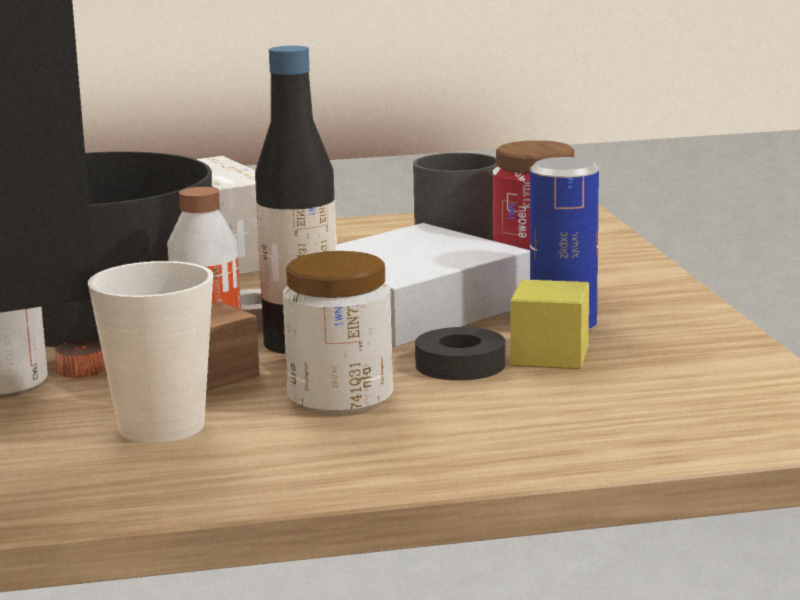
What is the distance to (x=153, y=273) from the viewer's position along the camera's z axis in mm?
1127

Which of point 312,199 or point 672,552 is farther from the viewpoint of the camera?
point 672,552

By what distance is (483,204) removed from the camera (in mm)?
1432

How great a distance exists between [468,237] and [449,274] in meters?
0.11

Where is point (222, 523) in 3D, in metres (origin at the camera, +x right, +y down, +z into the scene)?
(-0.105, 0.133, 0.970)

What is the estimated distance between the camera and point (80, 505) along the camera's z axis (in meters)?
1.00

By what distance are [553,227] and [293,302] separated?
0.794 feet

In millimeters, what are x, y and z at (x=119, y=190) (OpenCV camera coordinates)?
(-248, -97, 1446)

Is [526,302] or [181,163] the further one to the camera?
[181,163]

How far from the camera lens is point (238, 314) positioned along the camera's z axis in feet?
3.95

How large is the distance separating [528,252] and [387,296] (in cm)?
24.9

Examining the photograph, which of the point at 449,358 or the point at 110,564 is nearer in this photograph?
the point at 110,564

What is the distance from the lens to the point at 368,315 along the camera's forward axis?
3.654 ft

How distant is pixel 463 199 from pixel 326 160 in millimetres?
221

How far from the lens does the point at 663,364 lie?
1.22 meters

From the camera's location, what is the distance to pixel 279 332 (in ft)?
4.12

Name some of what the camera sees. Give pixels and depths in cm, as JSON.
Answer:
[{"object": "cube", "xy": [549, 324], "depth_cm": 120.4}, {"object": "jar", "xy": [338, 332], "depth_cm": 110.9}]

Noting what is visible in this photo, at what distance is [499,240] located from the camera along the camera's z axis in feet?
4.52
